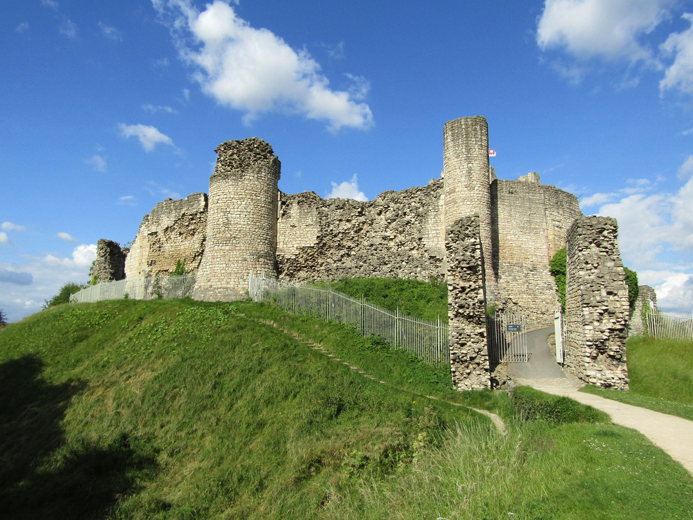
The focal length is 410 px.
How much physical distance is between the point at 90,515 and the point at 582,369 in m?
13.5

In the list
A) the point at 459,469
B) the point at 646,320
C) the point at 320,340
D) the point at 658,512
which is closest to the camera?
the point at 658,512

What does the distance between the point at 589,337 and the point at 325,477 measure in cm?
929

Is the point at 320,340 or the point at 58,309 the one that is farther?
the point at 58,309

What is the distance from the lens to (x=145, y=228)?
28.6 meters

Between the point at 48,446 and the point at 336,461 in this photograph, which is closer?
the point at 336,461

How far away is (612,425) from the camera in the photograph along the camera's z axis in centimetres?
770

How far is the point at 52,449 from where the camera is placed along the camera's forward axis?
10.8m

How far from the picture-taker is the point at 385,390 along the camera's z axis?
11.0 meters

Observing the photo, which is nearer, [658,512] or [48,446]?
[658,512]

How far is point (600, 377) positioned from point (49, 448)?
51.4ft

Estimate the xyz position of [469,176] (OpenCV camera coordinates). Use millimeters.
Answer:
(6427, -4356, 21347)

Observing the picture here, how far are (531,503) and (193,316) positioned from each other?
44.9 ft

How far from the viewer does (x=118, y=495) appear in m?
8.58

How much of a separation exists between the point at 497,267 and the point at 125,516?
2018 centimetres

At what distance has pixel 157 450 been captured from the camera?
998 centimetres

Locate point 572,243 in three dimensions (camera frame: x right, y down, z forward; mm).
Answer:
(8091, -587, 14590)

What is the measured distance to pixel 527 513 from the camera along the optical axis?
5.24m

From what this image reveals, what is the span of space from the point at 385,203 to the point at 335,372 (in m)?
13.9

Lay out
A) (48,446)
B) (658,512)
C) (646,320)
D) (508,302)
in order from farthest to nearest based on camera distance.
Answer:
(508,302) > (646,320) > (48,446) > (658,512)

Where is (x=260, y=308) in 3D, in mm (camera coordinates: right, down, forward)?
(-3656, 2076, 17467)

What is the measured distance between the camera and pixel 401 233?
23.0 m

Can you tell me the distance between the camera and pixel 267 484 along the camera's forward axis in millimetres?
8296
